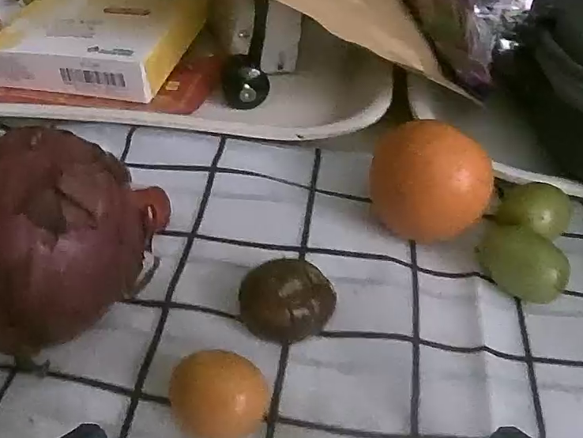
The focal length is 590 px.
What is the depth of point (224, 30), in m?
0.323
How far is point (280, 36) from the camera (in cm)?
31.5
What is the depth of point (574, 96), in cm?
23.9
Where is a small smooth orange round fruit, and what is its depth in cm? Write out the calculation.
Location: (430, 174)
Endpoints: (370, 181), (493, 181)
Size in pixels = 493 - 370 = 123 px
Physical size ≈ 5.1 cm
Distance = focal length × physical size / size in pixels = 590 × 5.1 / 123 = 24.5 cm
